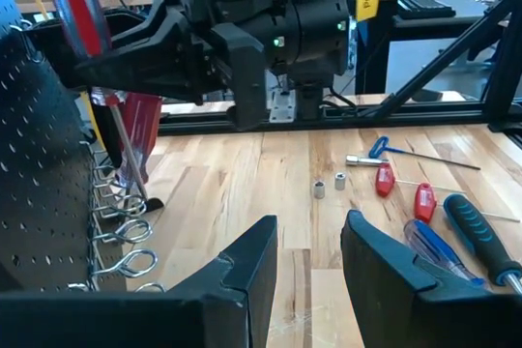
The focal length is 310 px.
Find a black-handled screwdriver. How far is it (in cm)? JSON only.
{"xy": [475, 231], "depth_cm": 34.7}
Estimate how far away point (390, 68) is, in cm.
111.8
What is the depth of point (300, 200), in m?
0.462
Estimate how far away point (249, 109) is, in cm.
18.5
